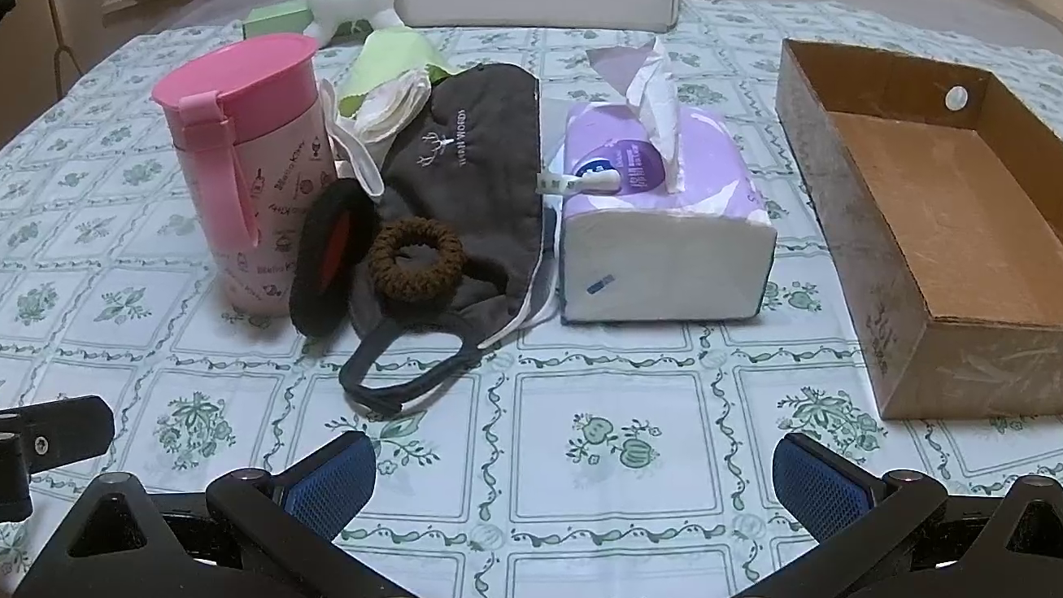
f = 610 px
need width of the brown scrunchie seen at (397, 281)
Roughly is fine. Tell me briefly.
Answer: Maybe 5 cm.
Now find how far the pink cup seen at (243, 109) is from the brown scrunchie seen at (397, 281). Roughly is fine. Answer in a sentence.
Answer: That's roughly 11 cm.
Checking: how far is the pink cup seen at (243, 109) from my camera right now? Roughly is fine. Tell me briefly.
Answer: Somewhere near 24 cm.
